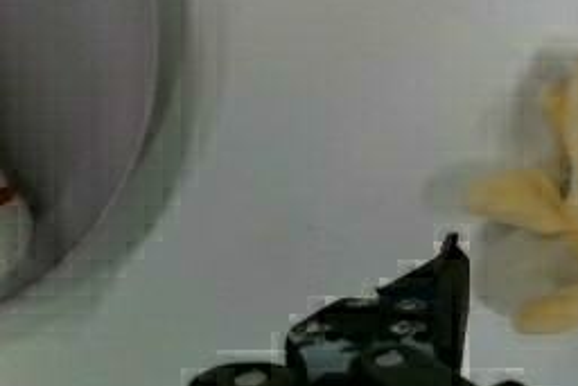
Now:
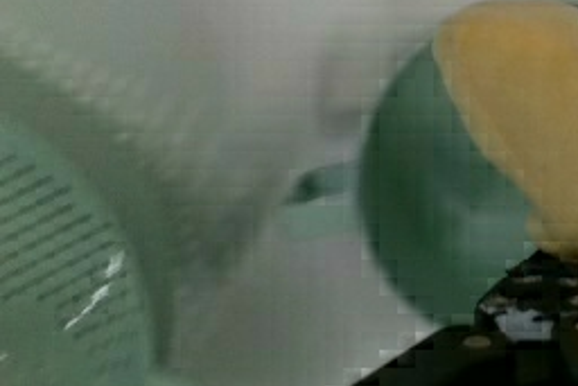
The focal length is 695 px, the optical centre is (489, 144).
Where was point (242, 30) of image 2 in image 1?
out of view
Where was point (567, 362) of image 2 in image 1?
on the gripper
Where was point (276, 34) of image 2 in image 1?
out of view
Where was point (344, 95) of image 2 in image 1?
out of view
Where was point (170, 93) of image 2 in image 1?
out of view
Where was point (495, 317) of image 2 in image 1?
on the gripper
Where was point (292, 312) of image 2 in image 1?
out of view
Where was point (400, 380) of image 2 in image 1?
on the gripper
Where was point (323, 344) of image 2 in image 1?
out of view
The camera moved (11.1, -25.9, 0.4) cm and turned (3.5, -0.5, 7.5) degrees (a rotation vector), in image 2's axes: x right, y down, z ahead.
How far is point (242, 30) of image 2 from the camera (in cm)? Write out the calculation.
Same point in image 1: out of view, so can't triangulate
Depth by eye ≈ 30.5 cm
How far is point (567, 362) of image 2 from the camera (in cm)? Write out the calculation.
Same point in image 1: it moves with the camera, so can't triangulate
Depth by eye ≈ 9.9 cm
